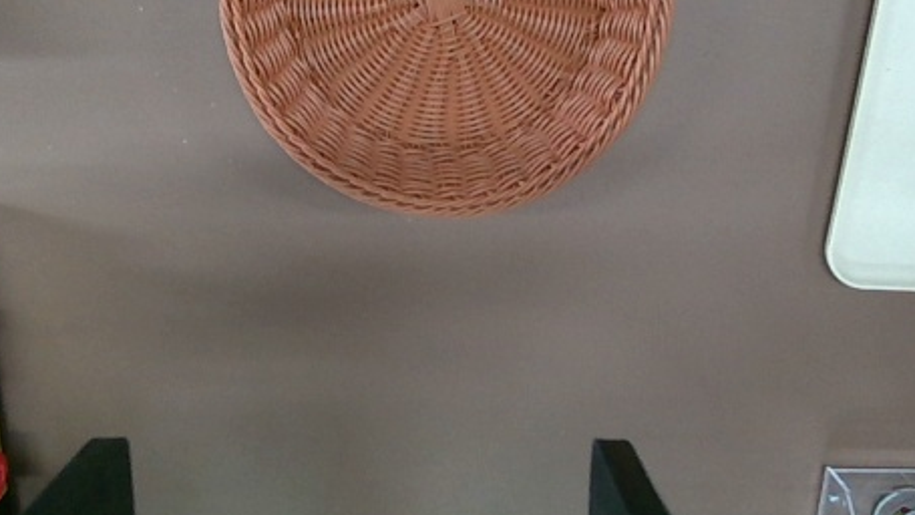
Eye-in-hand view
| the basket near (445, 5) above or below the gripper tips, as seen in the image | Above. |
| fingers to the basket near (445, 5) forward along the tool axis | 41 centimeters. |
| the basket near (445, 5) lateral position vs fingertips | 3 centimeters to the right. |
